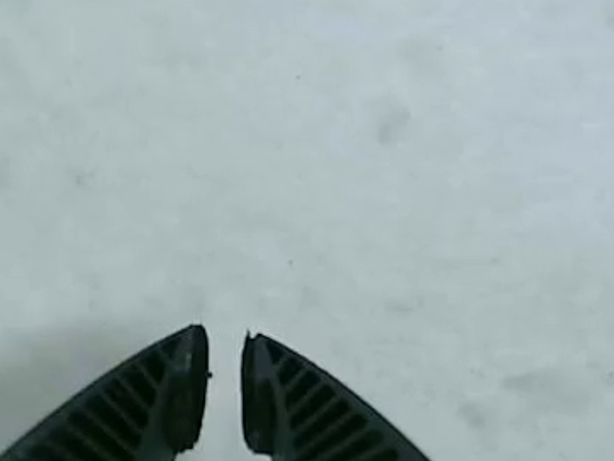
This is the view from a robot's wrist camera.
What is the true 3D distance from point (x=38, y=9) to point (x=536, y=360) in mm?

147mm

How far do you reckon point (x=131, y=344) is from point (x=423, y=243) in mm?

75mm

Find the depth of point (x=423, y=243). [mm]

192mm

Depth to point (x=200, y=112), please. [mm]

180mm

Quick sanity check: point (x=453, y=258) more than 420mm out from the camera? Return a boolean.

false

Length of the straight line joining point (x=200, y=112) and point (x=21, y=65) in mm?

41mm

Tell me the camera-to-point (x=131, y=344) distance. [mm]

171mm

